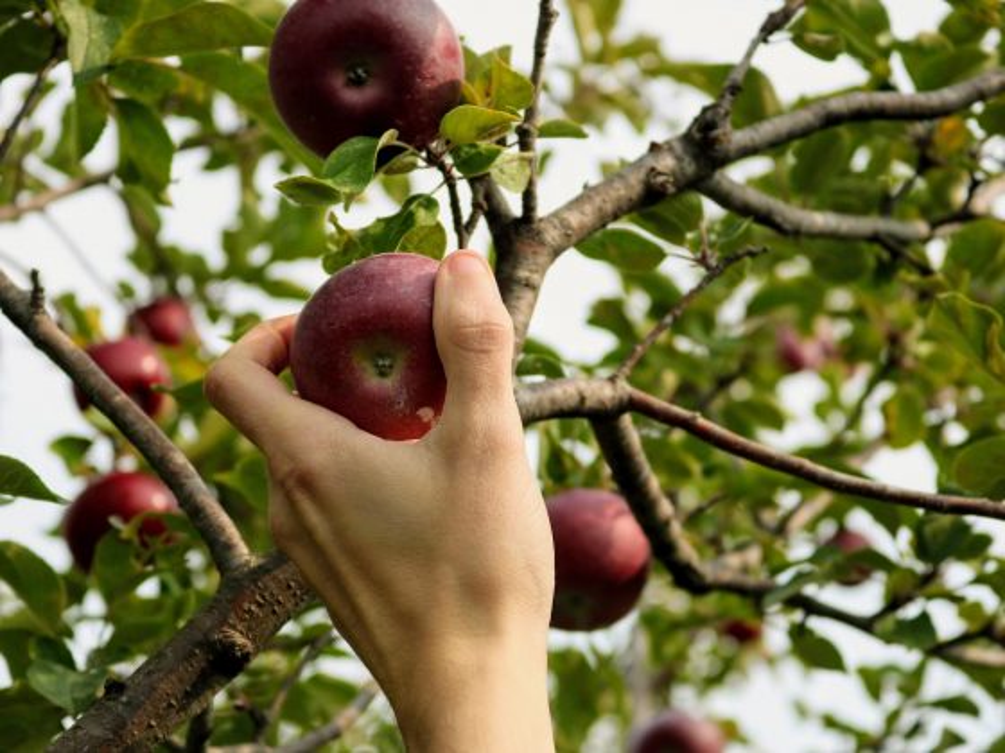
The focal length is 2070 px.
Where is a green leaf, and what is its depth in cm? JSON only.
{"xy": [142, 146], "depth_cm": 99.9}
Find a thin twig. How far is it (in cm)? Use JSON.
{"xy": [682, 307], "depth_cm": 89.5}
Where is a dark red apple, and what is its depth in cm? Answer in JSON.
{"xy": [374, 346], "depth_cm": 73.4}
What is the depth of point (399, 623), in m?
0.680
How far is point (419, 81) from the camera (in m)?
0.821
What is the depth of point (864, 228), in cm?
108.5
